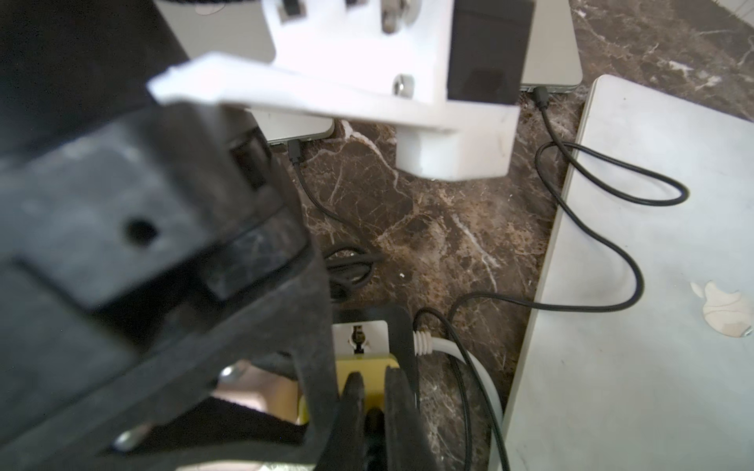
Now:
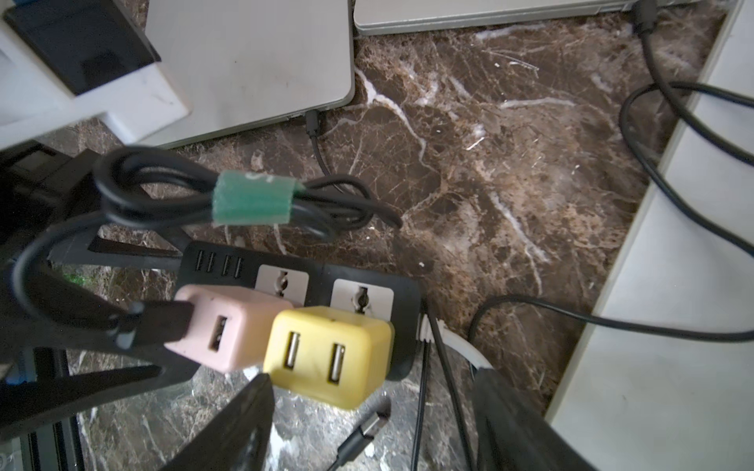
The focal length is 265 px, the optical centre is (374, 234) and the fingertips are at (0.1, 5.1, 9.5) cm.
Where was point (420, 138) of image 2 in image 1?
[393, 170]
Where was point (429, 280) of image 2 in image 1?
[409, 288]
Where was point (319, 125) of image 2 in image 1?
[301, 153]
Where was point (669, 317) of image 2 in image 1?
[580, 299]
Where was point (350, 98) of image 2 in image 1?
[330, 133]
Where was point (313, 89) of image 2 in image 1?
[295, 122]
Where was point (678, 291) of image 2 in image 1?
[583, 280]
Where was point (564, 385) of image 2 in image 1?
[521, 363]
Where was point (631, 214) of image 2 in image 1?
[549, 230]
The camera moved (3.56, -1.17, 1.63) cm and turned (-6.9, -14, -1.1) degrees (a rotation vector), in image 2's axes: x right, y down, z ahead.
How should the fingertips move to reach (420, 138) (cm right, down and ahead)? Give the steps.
Match in image 1: (393, 170)
Lens distortion: small
Corrected for the turn = (393, 170) rotated by (6.9, 14, 1.1) degrees = (465, 132)
Parallax in x = 465 - 420 = 45 px
Pixels from centre = 465 - 374 = 91 px
Depth = (focal length · move right - pixels from centre · move ahead) / parallax = (265 · 3.56 - 91 · 1.63) / 45 = (943.4 - 148.33) / 45 = 795.07 / 45 = 17.7 cm
Right of the camera ≈ 3.0 cm
Down from the camera ≈ -6.0 cm
Offset = (right, down, depth) - fingertips = (3.0, -6.0, 17.7) - (0.1, 5.1, 9.5) = (2.9, -11.1, 8.2) cm
Is that point where the fingertips would close? no
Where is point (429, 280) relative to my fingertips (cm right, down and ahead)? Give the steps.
Match in image 1: (409, 288)
Lens distortion: small
Corrected for the turn = (409, 288) rotated by (6.9, 14, 1.1) degrees = (476, 259)
Parallax in x = 476 - 429 = 47 px
Pixels from centre = 476 - 374 = 102 px
Depth = (focal length · move right - pixels from centre · move ahead) / parallax = (265 · 3.56 - 102 · 1.63) / 47 = (943.4 - 166.26) / 47 = 777.14 / 47 = 16.5 cm
Right of the camera ≈ 3.4 cm
Down from the camera ≈ 2.7 cm
Offset = (right, down, depth) - fingertips = (3.4, 2.7, 16.5) - (0.1, 5.1, 9.5) = (3.3, -2.4, 7.0) cm
Is that point where the fingertips would close? no
